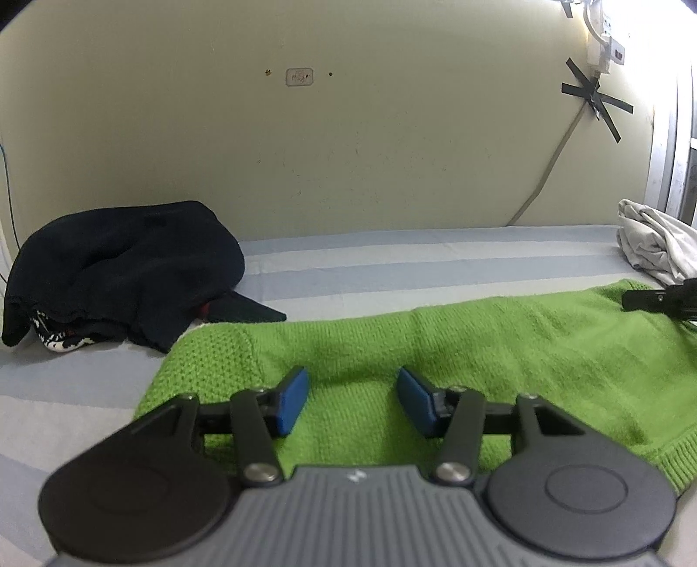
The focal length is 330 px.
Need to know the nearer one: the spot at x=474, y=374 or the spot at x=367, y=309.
The spot at x=474, y=374.
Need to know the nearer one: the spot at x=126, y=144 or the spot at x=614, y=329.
The spot at x=614, y=329.
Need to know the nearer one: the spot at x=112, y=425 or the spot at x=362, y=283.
The spot at x=112, y=425.
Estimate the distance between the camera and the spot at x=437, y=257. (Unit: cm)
35.4 cm.
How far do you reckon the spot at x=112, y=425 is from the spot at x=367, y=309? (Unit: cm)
20.9 cm.
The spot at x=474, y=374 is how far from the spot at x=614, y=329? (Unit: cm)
11.3 cm.
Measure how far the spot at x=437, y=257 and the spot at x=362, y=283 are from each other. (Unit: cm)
10.3 cm.
